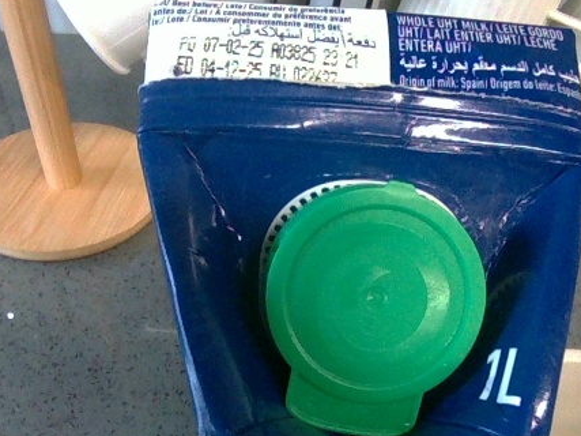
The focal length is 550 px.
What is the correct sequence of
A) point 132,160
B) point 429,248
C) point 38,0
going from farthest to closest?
point 132,160 > point 38,0 > point 429,248

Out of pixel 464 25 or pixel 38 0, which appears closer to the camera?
pixel 464 25

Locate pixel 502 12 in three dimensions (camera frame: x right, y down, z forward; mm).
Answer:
(104, -100, 273)

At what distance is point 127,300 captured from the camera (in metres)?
0.295

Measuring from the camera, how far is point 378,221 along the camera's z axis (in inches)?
2.71

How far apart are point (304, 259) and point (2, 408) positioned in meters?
0.233

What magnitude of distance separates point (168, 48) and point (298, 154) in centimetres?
2.5

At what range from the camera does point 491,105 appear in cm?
7.8

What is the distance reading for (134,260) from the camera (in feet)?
1.043

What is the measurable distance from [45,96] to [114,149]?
3.14 inches

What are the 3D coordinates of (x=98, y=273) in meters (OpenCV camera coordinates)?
(-0.110, 0.032, 0.307)

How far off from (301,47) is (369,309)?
0.039 meters

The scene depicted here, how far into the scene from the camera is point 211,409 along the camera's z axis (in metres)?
0.068

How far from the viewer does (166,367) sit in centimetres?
26.6

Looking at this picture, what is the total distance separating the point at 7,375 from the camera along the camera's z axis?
0.830 ft

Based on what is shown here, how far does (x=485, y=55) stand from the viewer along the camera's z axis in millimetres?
81

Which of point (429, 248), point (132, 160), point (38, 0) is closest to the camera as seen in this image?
point (429, 248)

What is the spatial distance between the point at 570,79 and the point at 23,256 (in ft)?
0.973

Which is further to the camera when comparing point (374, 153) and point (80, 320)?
point (80, 320)

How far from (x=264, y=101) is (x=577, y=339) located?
0.299m

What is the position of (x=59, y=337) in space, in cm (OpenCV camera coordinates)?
(-11.9, 6.1, 27.2)

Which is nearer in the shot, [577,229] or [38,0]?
[577,229]

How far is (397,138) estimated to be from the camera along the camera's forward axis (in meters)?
0.076
